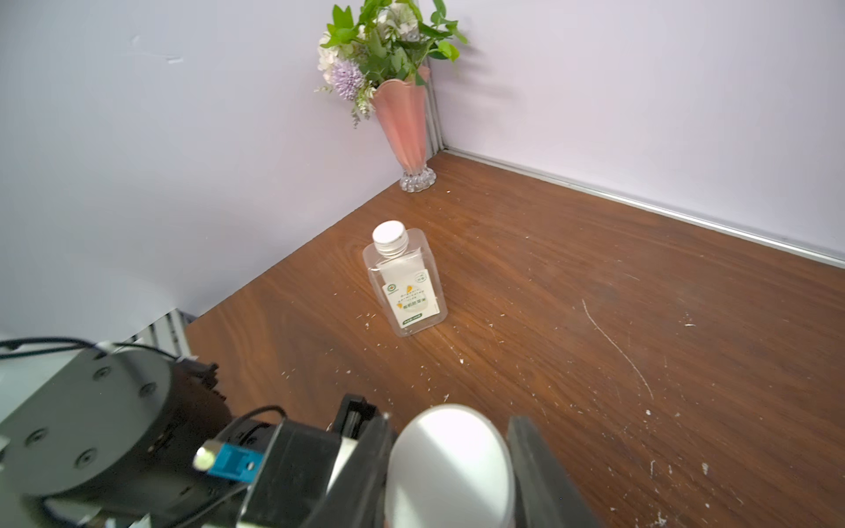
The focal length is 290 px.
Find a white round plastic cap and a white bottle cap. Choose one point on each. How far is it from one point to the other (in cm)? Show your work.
White round plastic cap: pixel (450, 471), depth ≈ 7.8 cm
White bottle cap: pixel (388, 235), depth ≈ 34.7 cm
Offset in the image plane ≈ 10.3 cm
Depth offset = 34.7 − 7.8 = 26.9 cm
Distance = √(offset in the image plane² + depth offset²) = √(10.3² + 26.9²) = 28.8 cm
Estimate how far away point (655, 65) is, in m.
0.447
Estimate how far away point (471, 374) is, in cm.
38.1
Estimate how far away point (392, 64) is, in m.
0.547
